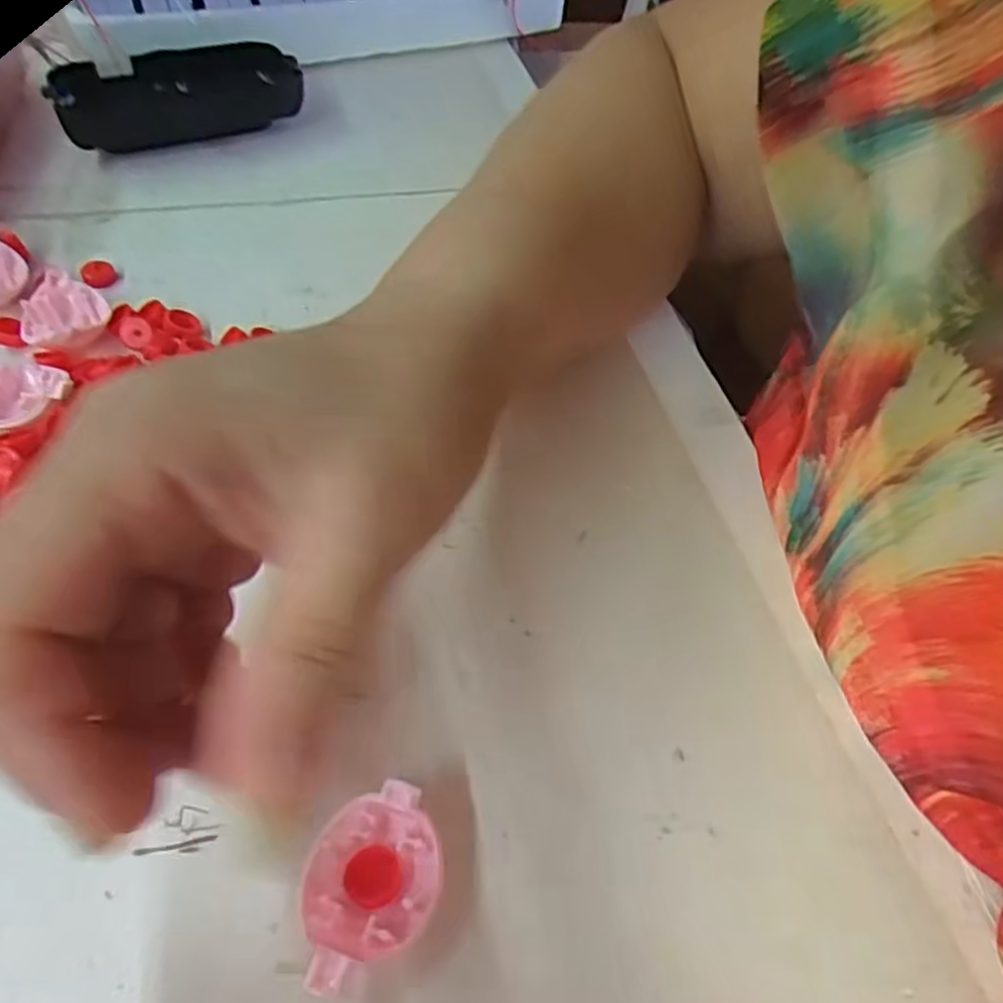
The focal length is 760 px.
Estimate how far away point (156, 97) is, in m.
0.355
